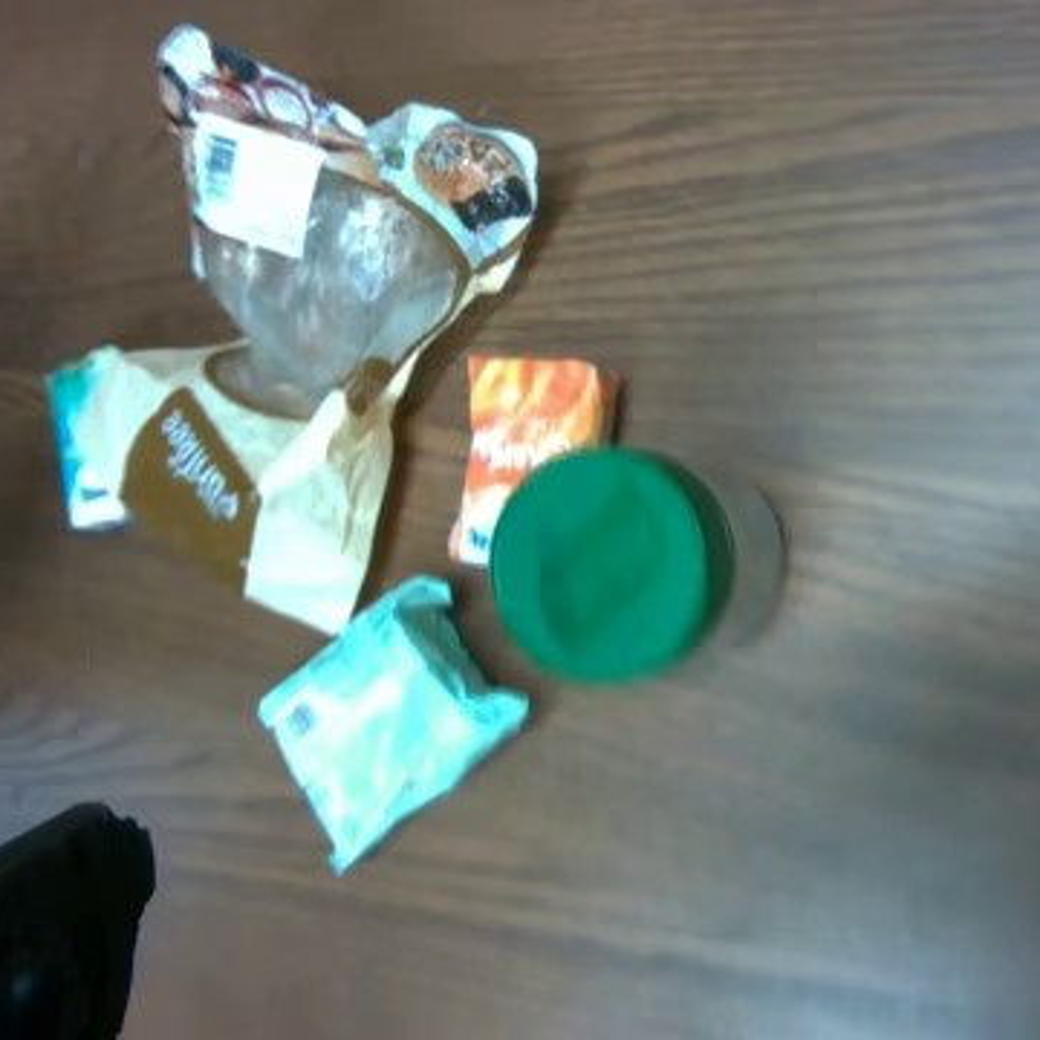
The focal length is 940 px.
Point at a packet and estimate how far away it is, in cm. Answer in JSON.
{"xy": [385, 717], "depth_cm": 35.9}
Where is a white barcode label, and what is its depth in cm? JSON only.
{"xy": [258, 169], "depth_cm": 33.4}
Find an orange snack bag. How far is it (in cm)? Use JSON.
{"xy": [538, 400], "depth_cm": 32.6}
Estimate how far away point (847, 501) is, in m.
0.313
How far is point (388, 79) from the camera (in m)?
0.391
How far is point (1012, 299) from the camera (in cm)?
29.3
